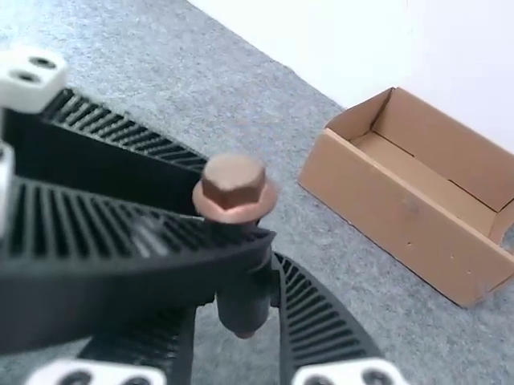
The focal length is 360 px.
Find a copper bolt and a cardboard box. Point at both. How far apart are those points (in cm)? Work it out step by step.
Copper bolt: pixel (234, 192), depth: about 8.2 cm
Cardboard box: pixel (418, 212), depth: about 29.8 cm
Difference across the image: about 13.4 cm
Depth difference = 29.8 - 8.2 = 21.6 cm
Distance = sqrt(difference across the image^2 + depth difference^2) = sqrt(13.4^2 + 21.6^2) = 25.4 cm
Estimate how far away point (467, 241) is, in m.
0.282
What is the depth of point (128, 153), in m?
0.090
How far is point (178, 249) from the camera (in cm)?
7.9
